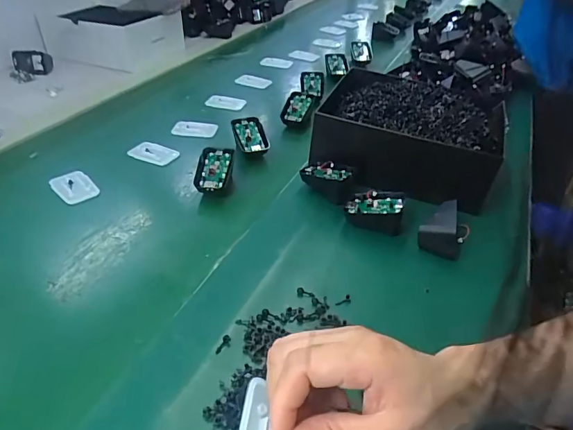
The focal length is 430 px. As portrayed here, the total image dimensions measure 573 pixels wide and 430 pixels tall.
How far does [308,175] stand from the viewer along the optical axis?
0.55 metres

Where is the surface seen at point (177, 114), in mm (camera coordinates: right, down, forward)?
(-184, -169, 726)

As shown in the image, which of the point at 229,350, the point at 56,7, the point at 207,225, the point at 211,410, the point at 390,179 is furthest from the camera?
the point at 56,7

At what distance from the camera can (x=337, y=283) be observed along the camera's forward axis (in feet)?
1.42

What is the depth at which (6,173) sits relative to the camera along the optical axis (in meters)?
0.60

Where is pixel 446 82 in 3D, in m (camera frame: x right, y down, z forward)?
(0.300, -0.249, 0.805)

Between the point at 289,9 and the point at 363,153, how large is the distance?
0.96 m

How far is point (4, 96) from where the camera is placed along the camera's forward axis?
749 millimetres

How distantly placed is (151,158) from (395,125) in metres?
0.34

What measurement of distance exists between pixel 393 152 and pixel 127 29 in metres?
0.59

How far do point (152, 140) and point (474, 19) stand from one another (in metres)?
0.92

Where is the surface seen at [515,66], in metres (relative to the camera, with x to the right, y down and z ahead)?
(0.467, -0.304, 0.877)

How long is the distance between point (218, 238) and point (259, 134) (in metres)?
0.21

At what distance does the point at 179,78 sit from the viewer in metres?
0.84

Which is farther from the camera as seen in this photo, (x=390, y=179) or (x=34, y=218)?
(x=34, y=218)

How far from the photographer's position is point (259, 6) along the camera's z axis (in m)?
1.20

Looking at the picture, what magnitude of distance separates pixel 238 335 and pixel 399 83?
1.446 ft

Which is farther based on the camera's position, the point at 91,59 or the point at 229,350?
the point at 91,59

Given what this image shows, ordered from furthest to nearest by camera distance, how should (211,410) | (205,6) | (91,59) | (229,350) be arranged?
1. (205,6)
2. (91,59)
3. (229,350)
4. (211,410)

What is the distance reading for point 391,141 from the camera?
52.4cm

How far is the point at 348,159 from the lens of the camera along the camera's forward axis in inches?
21.52

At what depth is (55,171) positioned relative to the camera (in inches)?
24.73

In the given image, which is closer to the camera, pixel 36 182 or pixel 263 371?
pixel 263 371
